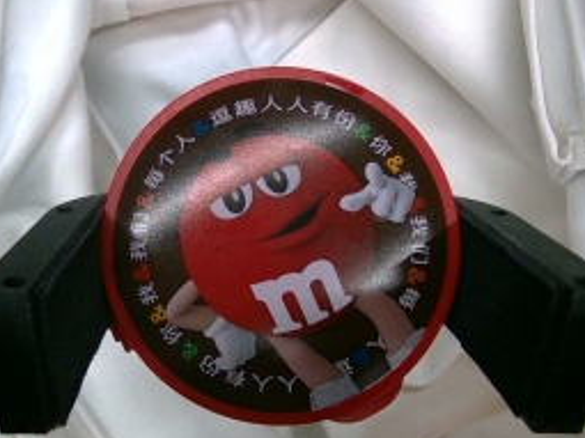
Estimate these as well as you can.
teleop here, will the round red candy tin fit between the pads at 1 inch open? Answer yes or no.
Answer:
No
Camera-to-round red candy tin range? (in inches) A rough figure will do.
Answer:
3 inches
